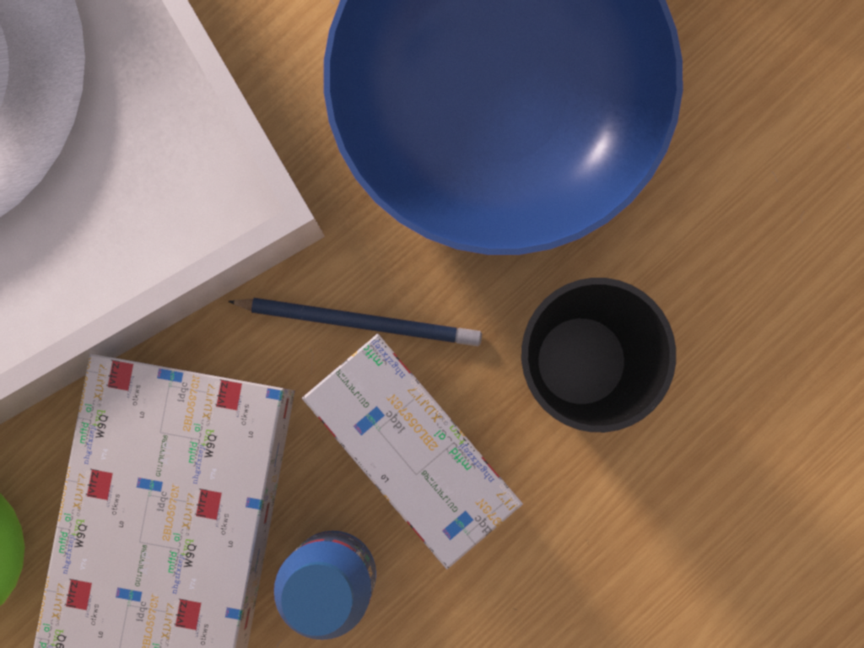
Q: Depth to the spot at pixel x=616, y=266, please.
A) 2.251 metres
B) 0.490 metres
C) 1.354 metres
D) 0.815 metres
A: D)
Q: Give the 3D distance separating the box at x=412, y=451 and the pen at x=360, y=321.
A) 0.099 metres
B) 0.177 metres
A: B)
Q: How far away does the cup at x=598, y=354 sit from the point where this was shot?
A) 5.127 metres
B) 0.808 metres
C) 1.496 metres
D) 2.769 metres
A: B)
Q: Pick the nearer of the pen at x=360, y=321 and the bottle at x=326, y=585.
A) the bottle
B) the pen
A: A)
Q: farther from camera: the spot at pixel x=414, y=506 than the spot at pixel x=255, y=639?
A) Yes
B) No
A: B)
